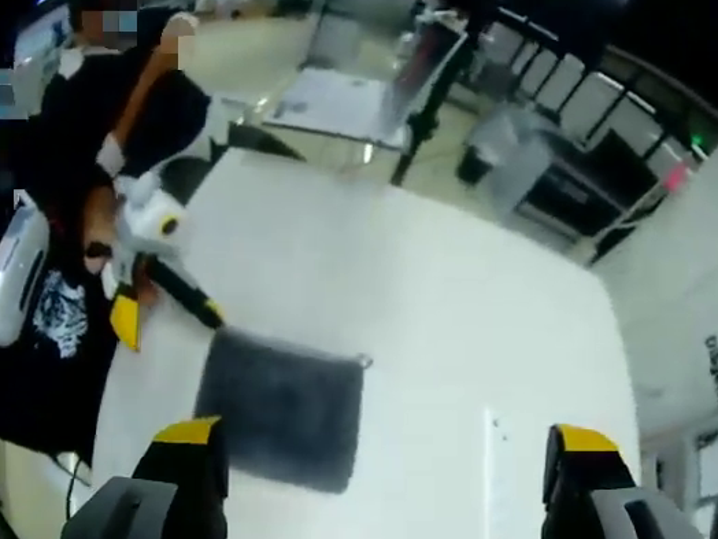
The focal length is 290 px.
distance from camera to point [266, 449]: 10.3 in
range to point [237, 59]: 97.2 in
shallower of point [411, 290] and point [134, 285]: point [134, 285]
camera-to-point [406, 246] distance: 21.7 in
sensor-to-point [291, 292] distance: 17.0 in
point [396, 512] observed depth: 11.1 in
line length point [266, 449] to point [406, 246]: 16.6 in
